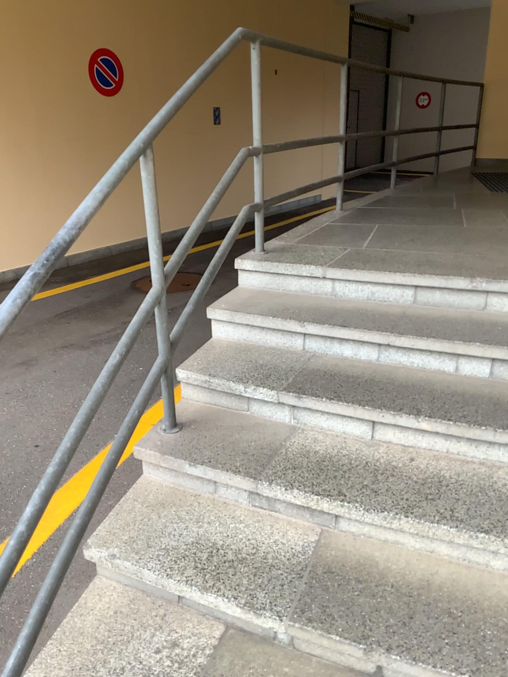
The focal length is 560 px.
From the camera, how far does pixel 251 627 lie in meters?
1.52

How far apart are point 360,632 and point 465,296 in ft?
4.55

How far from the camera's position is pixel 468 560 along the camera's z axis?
154 centimetres

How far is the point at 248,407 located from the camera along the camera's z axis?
207 cm

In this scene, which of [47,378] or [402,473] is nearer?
[402,473]

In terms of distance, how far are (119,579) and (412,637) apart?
851 millimetres

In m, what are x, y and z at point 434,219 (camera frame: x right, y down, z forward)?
(1.07, -0.66, 3.31)

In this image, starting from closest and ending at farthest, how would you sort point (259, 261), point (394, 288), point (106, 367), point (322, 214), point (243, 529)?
point (106, 367), point (243, 529), point (394, 288), point (259, 261), point (322, 214)

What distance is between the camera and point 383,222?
3.26 m

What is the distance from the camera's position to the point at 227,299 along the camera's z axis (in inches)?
96.7

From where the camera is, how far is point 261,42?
8.40 feet

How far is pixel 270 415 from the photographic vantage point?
202 cm

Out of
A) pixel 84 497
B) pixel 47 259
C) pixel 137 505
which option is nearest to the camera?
pixel 47 259

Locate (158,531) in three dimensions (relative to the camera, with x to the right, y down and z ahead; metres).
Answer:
(-0.28, 0.61, 1.70)

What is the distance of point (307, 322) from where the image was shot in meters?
2.23

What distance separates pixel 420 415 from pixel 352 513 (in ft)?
1.33

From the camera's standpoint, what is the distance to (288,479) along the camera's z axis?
173 centimetres

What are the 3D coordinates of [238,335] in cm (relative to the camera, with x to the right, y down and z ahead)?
(-6, 2, 235)

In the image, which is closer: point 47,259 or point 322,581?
point 47,259

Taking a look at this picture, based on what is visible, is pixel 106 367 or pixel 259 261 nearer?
pixel 106 367

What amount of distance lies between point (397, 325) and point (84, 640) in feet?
4.82

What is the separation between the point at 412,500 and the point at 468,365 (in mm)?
633

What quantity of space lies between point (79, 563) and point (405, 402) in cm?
113
